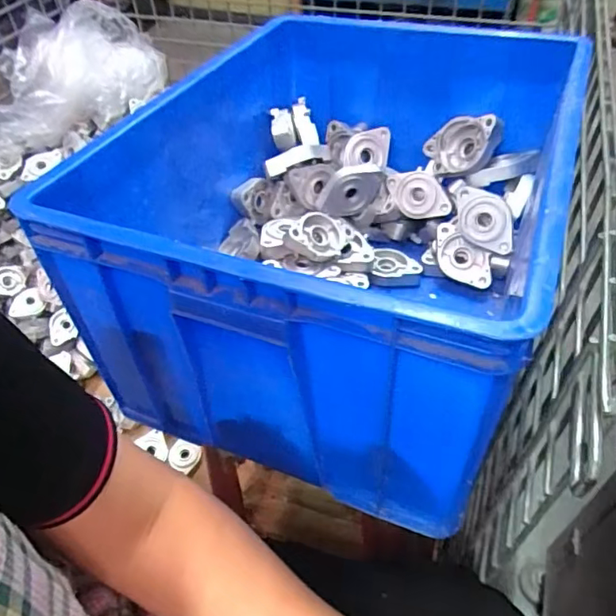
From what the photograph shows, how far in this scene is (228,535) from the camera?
0.374 meters

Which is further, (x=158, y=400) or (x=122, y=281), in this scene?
(x=158, y=400)

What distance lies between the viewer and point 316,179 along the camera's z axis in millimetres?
764

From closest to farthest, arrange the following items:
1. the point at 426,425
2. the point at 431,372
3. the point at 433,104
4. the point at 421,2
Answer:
the point at 431,372 < the point at 426,425 < the point at 433,104 < the point at 421,2

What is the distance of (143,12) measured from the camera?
123.8 cm

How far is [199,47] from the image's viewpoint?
126.9cm

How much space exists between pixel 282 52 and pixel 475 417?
0.581 metres

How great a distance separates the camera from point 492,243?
70.6 cm

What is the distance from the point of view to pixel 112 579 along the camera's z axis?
1.159 ft

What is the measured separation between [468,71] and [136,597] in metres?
0.705

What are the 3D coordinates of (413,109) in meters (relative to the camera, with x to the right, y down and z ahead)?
(0.156, -0.293, 0.790)

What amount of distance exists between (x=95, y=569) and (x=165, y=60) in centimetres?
119.2

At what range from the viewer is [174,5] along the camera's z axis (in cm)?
122.4

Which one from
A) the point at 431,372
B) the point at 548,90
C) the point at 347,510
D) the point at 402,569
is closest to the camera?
the point at 431,372

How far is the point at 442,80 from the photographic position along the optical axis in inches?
28.93

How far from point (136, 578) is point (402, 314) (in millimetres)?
248

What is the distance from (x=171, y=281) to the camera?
39.7 cm

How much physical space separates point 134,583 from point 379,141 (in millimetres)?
622

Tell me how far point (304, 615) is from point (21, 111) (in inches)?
45.90

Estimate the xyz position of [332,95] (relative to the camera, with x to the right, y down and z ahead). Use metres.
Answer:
(0.036, -0.315, 0.790)

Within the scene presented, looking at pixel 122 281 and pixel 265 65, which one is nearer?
pixel 122 281

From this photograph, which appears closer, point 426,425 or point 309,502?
point 426,425

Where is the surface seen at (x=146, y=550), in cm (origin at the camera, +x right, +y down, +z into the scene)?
(-10.7, 16.1, 35.0)
